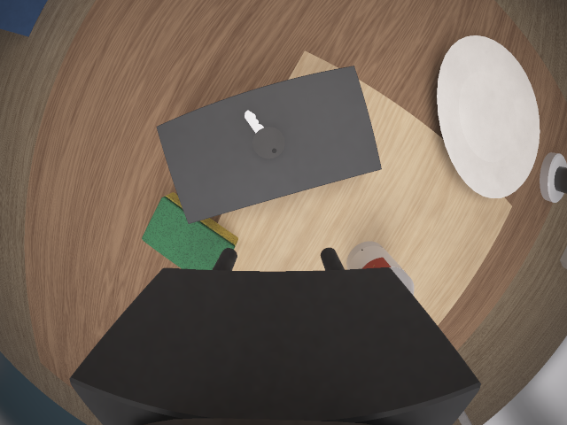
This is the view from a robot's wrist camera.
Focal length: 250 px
[request] Per the end effector's camera, does it need to go up or down to point at the point at column 282, row 163?
[reply] Up.
[request] what's the forward distance to the sponge located at column 185, row 237 from the fingertips along the gripper's pointing direction
[reply] 108 mm.
[request] Tell me which way, left or right, the TCP should go for the box located at column 306, row 159.
[reply] Right.
[request] the 3d offset from hand to the plate located at column 487, row 116 in hand frame
[reply] 281 mm to the right, 126 mm up, 131 mm forward.
[request] Does the extended centerline of the gripper come within 40 mm of the point at column 370, row 195? True or false?
[reply] False.
[request] Say the move that gets the fingers lined up with the point at column 446, row 274.
[reply] 242 mm to the right, 103 mm down.
[request] wrist cam says up or down from the gripper axis for the box located at column 306, row 159?
[reply] Up.
[request] My fingers vs the sponge located at column 185, row 237: how far apart, left to right?
[reply] 103 mm to the left.
